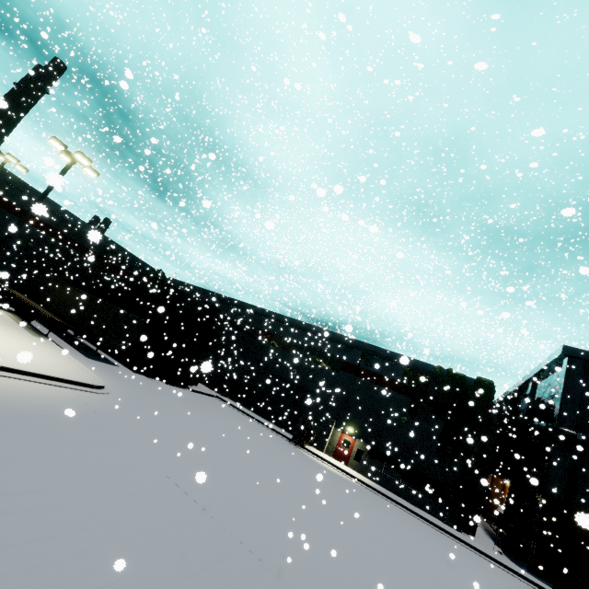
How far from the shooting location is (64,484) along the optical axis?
7012 millimetres

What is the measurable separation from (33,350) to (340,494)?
1870 cm

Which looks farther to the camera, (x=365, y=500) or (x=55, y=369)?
(x=365, y=500)

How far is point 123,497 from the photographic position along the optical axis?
7.56m

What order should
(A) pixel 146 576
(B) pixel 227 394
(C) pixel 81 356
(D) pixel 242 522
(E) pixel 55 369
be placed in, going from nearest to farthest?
(A) pixel 146 576 → (D) pixel 242 522 → (E) pixel 55 369 → (C) pixel 81 356 → (B) pixel 227 394

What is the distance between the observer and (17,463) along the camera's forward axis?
274 inches

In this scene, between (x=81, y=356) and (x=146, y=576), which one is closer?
(x=146, y=576)

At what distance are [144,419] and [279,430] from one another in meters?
16.1

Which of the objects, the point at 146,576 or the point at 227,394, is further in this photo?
the point at 227,394

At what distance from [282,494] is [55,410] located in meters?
9.51

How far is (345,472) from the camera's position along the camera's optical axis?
2320 centimetres

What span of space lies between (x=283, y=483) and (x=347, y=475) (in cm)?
1102

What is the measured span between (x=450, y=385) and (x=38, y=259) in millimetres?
44075

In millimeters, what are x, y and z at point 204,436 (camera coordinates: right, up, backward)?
(-4820, -7638, -15820)

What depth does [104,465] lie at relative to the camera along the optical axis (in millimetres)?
8609

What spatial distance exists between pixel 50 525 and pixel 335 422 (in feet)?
80.2

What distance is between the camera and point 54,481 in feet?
22.8

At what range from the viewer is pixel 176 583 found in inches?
225

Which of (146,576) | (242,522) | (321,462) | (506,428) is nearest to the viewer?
(146,576)

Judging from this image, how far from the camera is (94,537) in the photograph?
5.90 metres

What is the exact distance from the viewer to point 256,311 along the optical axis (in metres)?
36.3

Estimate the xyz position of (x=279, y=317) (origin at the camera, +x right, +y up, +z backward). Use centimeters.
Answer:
(-179, -276, -3466)

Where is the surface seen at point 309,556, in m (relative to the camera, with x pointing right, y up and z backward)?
(0.46, -7.98, -8.98)
